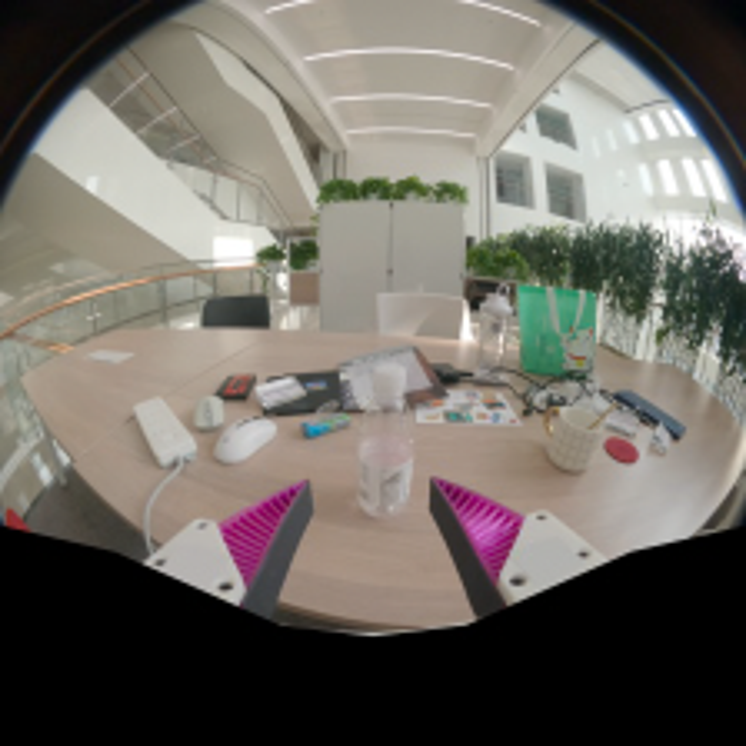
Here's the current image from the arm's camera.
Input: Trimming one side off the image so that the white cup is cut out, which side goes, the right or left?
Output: right
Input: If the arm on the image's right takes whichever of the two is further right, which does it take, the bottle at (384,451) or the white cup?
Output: the white cup
